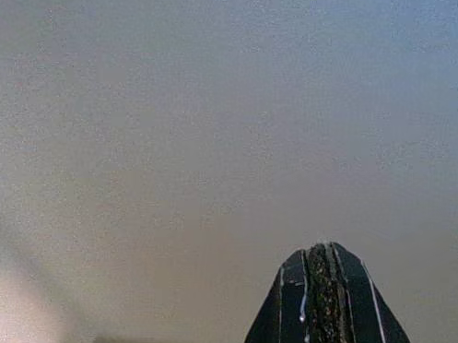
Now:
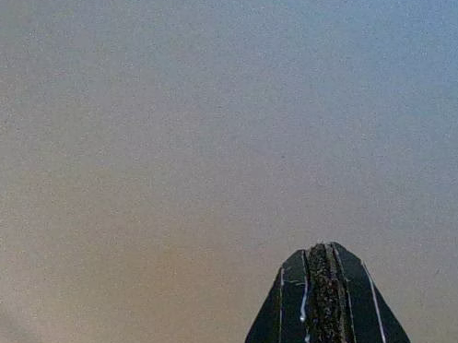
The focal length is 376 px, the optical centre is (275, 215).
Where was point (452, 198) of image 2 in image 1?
[369, 88]
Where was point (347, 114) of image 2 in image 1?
[295, 23]
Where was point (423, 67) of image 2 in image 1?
out of view
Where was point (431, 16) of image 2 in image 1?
out of view
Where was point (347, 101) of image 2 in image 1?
[295, 14]
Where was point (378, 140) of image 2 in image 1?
[316, 43]
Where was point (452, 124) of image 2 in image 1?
[363, 29]
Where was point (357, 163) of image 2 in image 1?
[304, 62]
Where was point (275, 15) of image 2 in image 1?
out of view
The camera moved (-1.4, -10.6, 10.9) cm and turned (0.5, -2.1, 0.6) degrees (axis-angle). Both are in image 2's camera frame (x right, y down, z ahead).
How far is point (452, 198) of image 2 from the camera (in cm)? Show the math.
Match in image 1: (369, 88)
Lens distortion: small
Without the rotation = (369, 88) rotated by (-0.5, 2.1, -0.6) degrees = (382, 89)
Parallax in y = 89 - 198 = -109 px
Pixels from centre = 89 - 215 = -126 px
Depth = (focal length * move down - pixels from centre * move ahead) / parallax = (376 * (-10.6) - (-126) * 10.9) / (-109) = (-3985.6 - (-1373.4)) / (-109) = -2612.2 / (-109) = 24.0 cm
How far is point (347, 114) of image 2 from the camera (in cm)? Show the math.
Match in image 1: (295, 23)
Lens distortion: small
Without the rotation = (295, 23) rotated by (-0.5, 2.1, -0.6) degrees = (307, 26)
Parallax in y = 26 - 114 = -88 px
Pixels from centre = 26 - 215 = -189 px
Depth = (focal length * move down - pixels from centre * move ahead) / parallax = (376 * (-10.6) - (-189) * 10.9) / (-88) = (-3985.6 - (-2060.1)) / (-88) = -1925.5 / (-88) = 21.9 cm
